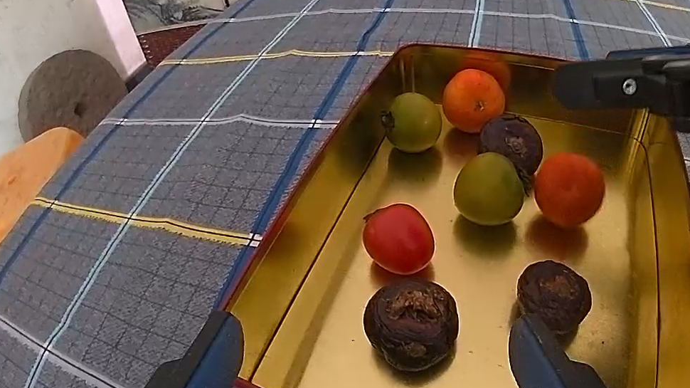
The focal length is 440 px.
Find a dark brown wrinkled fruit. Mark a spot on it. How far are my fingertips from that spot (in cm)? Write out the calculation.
Where the fingertips would meet: pixel (373, 315), depth ≈ 13.1 cm
Dark brown wrinkled fruit: pixel (413, 315), depth ≈ 16.7 cm
Forward = object depth − fingertip depth = 16.7 − 13.1 = 3.6 cm
Right of the fingertips ≈ 1.6 cm
Down from the fingertips ≈ 1.0 cm
Distance = √(forward² + right² + down²) = √(3.6² + 1.6² + 1.0²) = 4.1 cm
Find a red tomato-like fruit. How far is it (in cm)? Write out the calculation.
Pixel: (397, 238)
Edges: (370, 256), (426, 223)
Span in pixels = √((426 − 370)² + (256 − 223)²) = 65 px
Physical span ≈ 3.0 cm
Depth = focal length × physical span ÷ span in pixels = 440 × 3.0 ÷ 65 = 20.3 cm
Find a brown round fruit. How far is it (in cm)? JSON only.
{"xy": [508, 135], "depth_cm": 23.6}
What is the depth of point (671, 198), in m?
0.19
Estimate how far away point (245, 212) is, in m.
0.26
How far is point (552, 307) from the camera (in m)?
0.17
